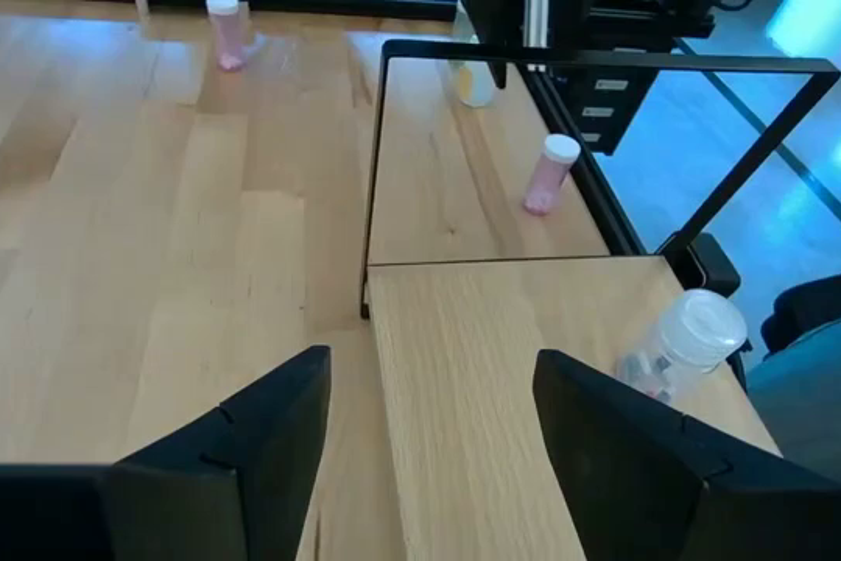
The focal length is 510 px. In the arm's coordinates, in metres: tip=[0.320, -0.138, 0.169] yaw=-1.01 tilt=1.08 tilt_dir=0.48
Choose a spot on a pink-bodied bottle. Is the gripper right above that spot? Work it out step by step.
Pink-bodied bottle: at (559, 155)
Where the gripper would land: below the picture
Gap right in the picture ~ 0.128 m
Gap up in the picture ~ 0.253 m
Picture right, in the arm's axes = (cos(yaw), sin(yaw)) = (cos(-1.01), sin(-1.01)) = (0.532, -0.847)
Picture up, in the arm's axes = (-sin(yaw), cos(yaw)) = (0.847, 0.532)
Move = gap right * picture right + gap up * picture up = 0.128 * (0.532, -0.847) + 0.253 * (0.847, 0.532) = (0.282, 0.026) m
Goal = tip + move = (0.320, -0.138) + (0.282, 0.026) = (0.602, -0.112) m
Length of the move = sqrt(0.282**2 + 0.026**2) = 0.283 m
Lined up (within 0.02 m)? 0.283 >= 0.02, so no
